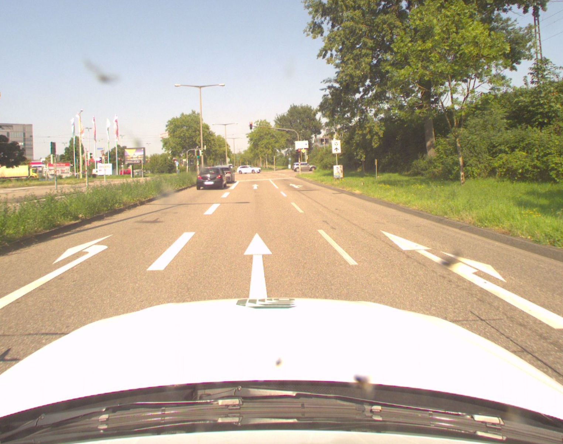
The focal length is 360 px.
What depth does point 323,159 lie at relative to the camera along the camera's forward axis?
4568cm

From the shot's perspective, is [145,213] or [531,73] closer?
[145,213]

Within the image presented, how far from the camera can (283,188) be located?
23.1m

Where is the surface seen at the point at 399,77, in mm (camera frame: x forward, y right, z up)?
(13768, 4674, 5660)

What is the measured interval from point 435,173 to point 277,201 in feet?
39.9

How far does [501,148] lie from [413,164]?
322 inches

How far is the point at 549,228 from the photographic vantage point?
266 inches

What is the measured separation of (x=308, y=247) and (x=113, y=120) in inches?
2659

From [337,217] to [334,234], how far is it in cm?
247

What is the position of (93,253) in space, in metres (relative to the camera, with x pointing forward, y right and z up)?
(6.41, -3.39, -0.55)

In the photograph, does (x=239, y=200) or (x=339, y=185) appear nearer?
(x=239, y=200)

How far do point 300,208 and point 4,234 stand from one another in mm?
8433

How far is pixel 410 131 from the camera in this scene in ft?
95.4

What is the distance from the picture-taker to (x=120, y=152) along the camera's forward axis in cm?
7551

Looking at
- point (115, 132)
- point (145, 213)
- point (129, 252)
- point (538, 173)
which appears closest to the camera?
point (129, 252)

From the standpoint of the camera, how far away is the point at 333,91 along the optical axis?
27.2 metres

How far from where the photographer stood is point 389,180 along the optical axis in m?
22.4

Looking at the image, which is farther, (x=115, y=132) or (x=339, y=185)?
(x=115, y=132)

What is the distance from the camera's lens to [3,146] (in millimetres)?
58723

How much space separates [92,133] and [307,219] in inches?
2610

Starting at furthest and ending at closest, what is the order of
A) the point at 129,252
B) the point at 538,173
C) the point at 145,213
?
1. the point at 538,173
2. the point at 145,213
3. the point at 129,252

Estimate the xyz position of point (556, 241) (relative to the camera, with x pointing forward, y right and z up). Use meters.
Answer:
(6.21, 4.43, -0.26)

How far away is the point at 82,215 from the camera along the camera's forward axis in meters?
9.58
